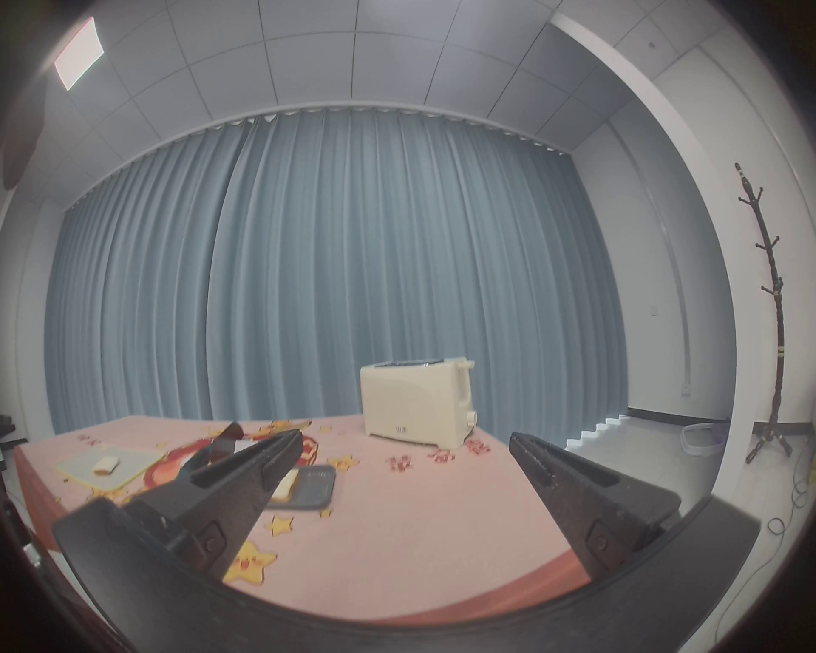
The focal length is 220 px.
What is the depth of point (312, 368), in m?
1.091
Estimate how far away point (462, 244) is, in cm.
135.2
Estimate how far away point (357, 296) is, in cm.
118.1
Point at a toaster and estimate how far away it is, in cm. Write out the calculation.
Pixel: (417, 402)
Edges: (416, 360), (421, 443)
Size in pixels = sqrt((421 - 416)^2 + (443 - 360)^2) = 83 px
Physical size ≈ 16.3 cm
Depth = focal length * physical size / size in pixels = 220 * 16.3 / 83 = 43.2 cm
